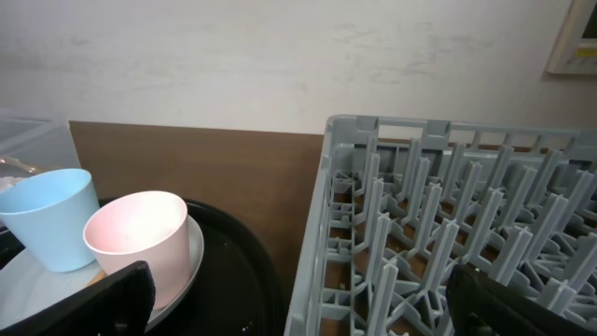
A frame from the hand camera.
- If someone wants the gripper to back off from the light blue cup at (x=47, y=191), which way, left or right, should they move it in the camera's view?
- Right
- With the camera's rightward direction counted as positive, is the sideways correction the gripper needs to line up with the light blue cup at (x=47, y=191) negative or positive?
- Negative
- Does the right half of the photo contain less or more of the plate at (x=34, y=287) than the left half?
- Less
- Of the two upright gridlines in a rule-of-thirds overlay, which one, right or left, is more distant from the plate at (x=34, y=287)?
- Right
